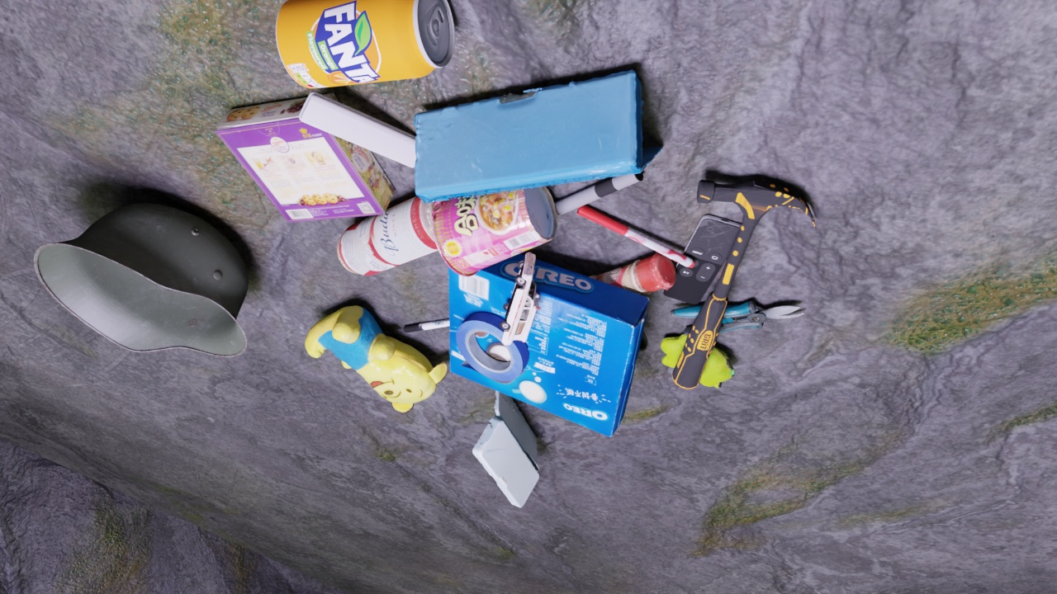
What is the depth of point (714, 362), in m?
0.96
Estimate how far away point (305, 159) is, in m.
0.83
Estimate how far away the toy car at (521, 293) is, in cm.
83.9
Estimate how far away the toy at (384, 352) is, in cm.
113.6
